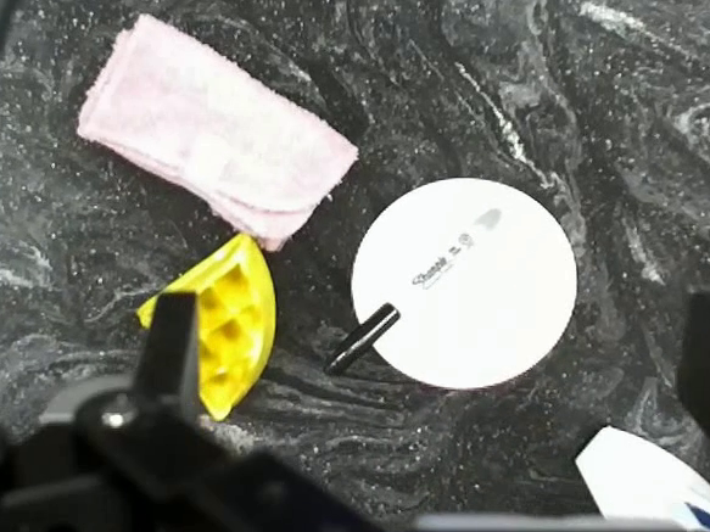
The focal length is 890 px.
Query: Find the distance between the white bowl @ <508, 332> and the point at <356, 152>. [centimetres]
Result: 12.9 centimetres
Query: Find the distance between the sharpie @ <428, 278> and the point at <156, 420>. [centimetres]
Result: 39.1 centimetres
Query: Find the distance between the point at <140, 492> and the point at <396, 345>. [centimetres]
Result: 39.9 centimetres
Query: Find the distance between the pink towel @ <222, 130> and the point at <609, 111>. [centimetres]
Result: 21.7 centimetres
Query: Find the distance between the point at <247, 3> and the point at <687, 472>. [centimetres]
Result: 37.5 centimetres
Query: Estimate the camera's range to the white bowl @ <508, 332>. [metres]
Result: 0.498 metres
